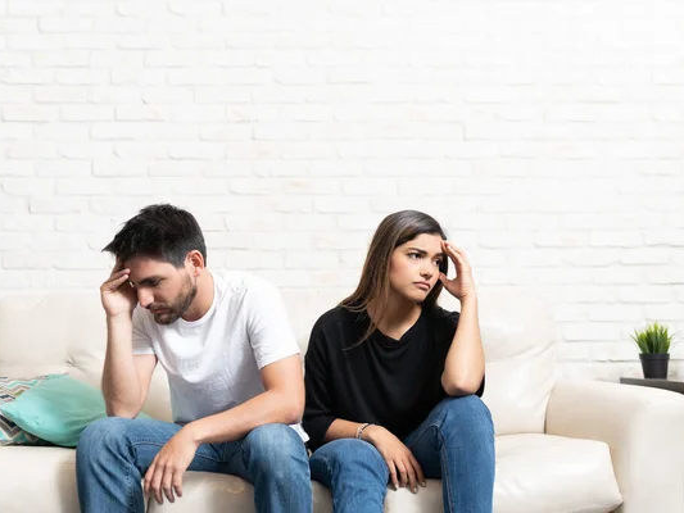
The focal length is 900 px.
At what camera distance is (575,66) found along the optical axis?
10.4ft

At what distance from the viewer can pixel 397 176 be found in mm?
3133

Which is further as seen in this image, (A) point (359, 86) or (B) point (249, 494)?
(A) point (359, 86)

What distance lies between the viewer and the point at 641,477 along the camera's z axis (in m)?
2.27

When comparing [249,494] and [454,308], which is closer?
[249,494]

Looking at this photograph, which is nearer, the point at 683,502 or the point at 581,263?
the point at 683,502

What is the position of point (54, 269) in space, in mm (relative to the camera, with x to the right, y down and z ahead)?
(-989, 46, 3090)

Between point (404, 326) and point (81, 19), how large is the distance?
1.67 meters

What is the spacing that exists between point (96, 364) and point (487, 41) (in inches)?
67.6

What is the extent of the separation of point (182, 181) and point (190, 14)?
59 cm

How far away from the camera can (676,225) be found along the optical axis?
3179 millimetres

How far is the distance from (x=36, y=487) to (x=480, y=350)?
1.11 m

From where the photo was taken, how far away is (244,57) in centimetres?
314

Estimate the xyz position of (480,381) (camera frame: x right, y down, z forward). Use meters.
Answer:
(0.34, 0.30, 2.19)

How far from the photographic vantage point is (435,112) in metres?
3.15

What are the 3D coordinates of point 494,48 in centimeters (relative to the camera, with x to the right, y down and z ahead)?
(54, -73, 317)

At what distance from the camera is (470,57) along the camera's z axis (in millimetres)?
3168

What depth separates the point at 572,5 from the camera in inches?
126

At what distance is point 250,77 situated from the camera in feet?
10.3

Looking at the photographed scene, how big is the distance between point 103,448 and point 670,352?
2.04 metres

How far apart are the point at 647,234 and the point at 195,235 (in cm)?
174
